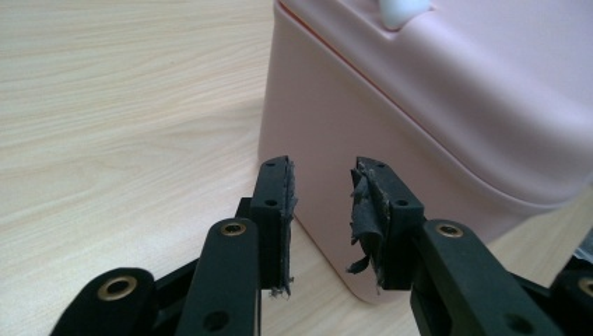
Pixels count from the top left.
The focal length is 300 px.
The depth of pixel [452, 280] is 56 millimetres.
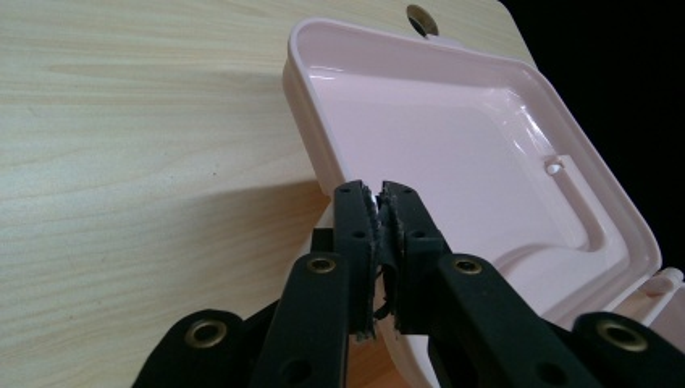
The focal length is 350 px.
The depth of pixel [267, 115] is 243 millimetres.
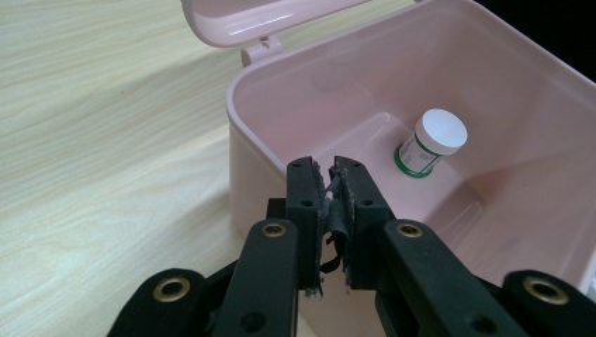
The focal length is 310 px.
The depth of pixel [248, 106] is 153 millimetres.
